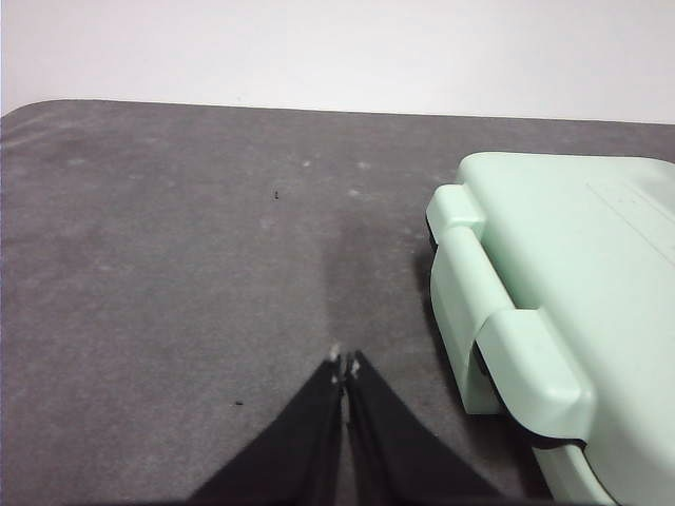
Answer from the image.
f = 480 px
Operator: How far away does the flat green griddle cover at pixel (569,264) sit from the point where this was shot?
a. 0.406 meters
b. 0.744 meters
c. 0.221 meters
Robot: c
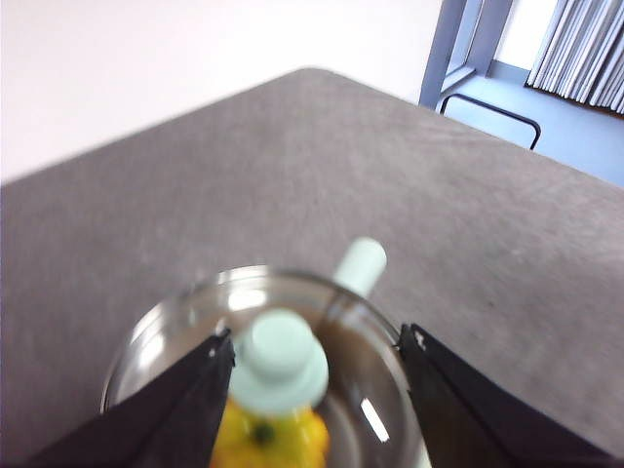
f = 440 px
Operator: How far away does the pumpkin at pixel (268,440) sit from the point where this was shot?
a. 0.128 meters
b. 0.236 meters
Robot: b
